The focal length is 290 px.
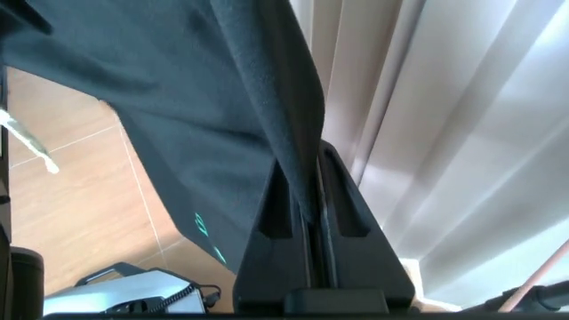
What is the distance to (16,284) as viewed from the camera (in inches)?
13.06

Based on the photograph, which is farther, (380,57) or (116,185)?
(116,185)

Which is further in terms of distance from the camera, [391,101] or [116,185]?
[116,185]

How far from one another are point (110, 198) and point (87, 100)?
27.99 inches

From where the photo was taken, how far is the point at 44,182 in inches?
51.75

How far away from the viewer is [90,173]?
1358 millimetres

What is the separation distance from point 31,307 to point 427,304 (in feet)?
3.853

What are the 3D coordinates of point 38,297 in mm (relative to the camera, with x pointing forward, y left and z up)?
(361, 308, -173)

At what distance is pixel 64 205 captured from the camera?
125.4 cm

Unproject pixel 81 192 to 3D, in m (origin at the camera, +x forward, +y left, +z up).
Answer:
(1.300, 0.913, -0.142)

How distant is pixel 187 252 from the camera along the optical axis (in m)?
1.187

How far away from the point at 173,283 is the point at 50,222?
71.0 cm

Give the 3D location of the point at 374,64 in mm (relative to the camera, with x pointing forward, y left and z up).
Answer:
(712, -234, 241)

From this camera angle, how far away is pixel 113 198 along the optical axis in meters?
1.295

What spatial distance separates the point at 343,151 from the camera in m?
1.044

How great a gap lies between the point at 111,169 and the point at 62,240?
367 mm

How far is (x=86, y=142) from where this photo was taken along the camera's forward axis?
57.83 inches

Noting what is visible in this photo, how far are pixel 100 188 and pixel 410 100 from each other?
1337 mm

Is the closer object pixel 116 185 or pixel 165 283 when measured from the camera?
pixel 165 283

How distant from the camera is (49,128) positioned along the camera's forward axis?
59.39 inches

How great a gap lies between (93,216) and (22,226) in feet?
0.899
